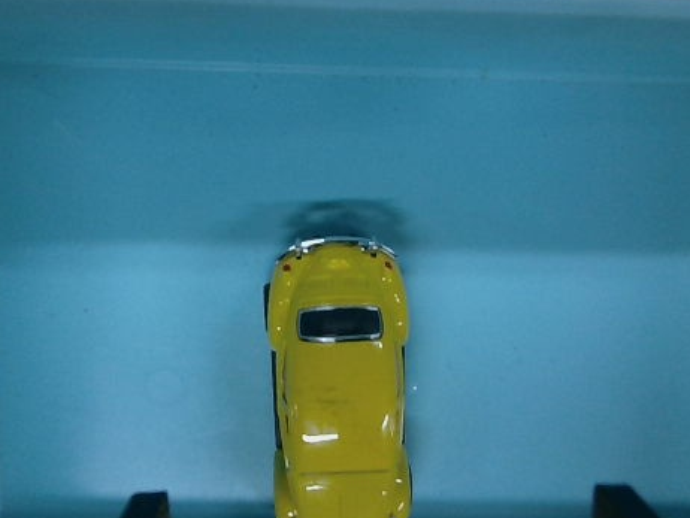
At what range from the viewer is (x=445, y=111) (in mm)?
229

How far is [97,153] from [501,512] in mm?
195

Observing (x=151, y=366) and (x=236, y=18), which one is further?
(x=151, y=366)

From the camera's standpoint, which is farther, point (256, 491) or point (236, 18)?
point (256, 491)

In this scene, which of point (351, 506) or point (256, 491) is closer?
point (351, 506)

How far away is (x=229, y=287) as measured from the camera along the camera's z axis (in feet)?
0.789

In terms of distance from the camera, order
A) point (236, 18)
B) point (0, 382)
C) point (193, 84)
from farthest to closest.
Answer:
point (0, 382) > point (193, 84) > point (236, 18)

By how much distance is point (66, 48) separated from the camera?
209mm

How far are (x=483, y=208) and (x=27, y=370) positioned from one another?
0.169 metres

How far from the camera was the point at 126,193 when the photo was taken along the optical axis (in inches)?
9.09

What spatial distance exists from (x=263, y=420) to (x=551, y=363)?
0.106 m

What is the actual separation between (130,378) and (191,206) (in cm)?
6.6

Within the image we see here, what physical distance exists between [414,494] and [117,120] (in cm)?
17.0

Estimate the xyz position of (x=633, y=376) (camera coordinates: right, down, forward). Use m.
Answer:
(0.104, 0.043, 0.254)

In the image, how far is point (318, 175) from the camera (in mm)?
233

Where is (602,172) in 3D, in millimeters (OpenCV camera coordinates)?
(87, -29, 236)

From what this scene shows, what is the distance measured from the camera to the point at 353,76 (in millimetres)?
226

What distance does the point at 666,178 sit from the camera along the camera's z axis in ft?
0.779

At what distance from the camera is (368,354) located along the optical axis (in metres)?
0.213

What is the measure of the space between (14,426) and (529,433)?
18.7 cm

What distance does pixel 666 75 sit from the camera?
0.749ft

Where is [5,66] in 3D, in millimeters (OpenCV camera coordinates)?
(-109, -62, 220)

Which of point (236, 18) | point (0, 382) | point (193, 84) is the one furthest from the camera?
point (0, 382)
